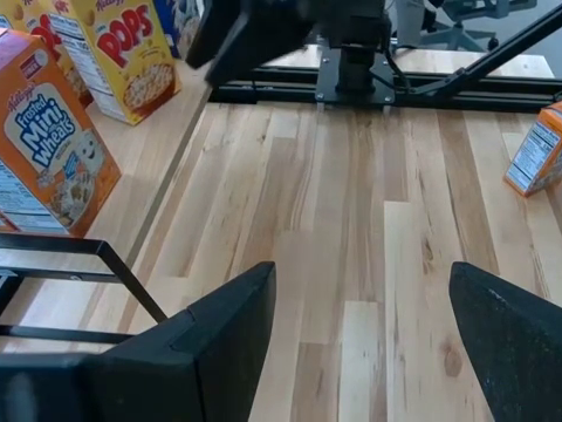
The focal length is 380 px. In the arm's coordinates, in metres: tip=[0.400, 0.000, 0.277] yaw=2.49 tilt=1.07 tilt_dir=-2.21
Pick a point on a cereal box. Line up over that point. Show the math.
Cereal box: pixel (35, 163)
Spot straight below the gripper: below the image
Error right in the image: about -0.199 m
Error up in the image: about 0.120 m
Image right, in the arm's axes = (cos(yaw), sin(yaw)) = (cos(2.49), sin(2.49)) = (-0.795, 0.606)
Image up, in the arm's axes = (-sin(yaw), cos(yaw)) = (-0.606, -0.795)
Move = error right * image right + error up * image up = -0.199 * (-0.795, 0.606) + 0.120 * (-0.606, -0.795) = (0.085, -0.216) m
New position = tip + move = (0.400, 0.000) + (0.085, -0.216) = (0.485, -0.216) m
Length of the move = sqrt(0.085^2 + (-0.216)^2) = 0.232 m
Lined up before the move (within 0.02 m)? 0.232 >= 0.02, so no
